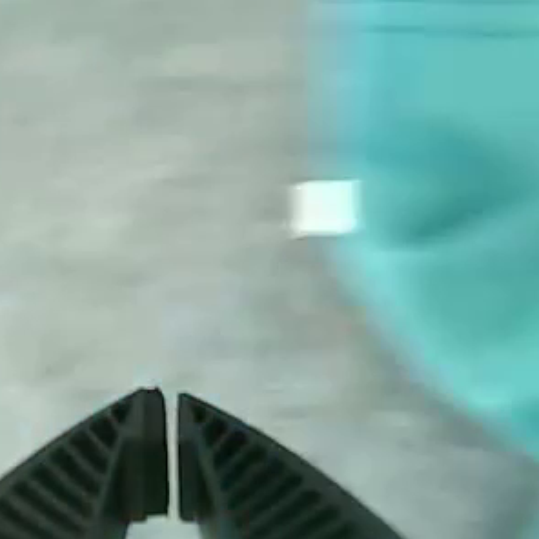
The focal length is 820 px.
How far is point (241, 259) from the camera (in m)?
0.222
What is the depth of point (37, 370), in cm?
25.6
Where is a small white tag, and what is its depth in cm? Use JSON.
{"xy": [325, 208], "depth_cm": 21.0}
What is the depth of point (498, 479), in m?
0.183
